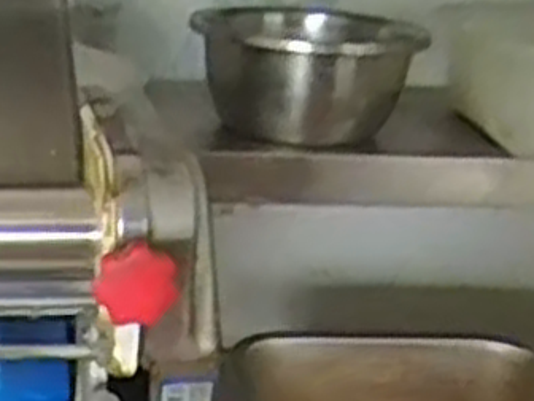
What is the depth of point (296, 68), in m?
0.91
